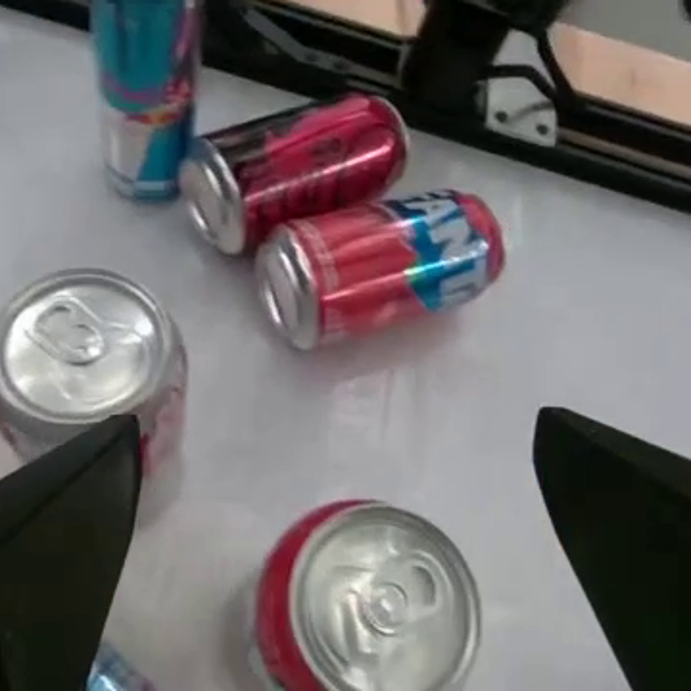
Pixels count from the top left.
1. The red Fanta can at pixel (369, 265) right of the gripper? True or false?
True.
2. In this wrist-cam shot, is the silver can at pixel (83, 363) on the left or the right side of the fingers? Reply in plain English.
Left for the silver can at pixel (83, 363).
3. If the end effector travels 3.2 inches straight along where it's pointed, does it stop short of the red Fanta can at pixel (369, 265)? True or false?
True.
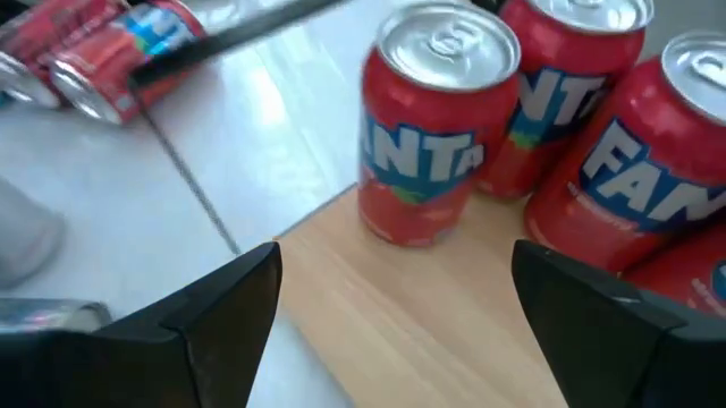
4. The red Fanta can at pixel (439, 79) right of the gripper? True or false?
True.
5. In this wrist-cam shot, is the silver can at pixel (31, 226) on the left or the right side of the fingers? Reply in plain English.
Left for the silver can at pixel (31, 226).
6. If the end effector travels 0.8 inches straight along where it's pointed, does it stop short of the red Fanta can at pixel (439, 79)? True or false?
True.
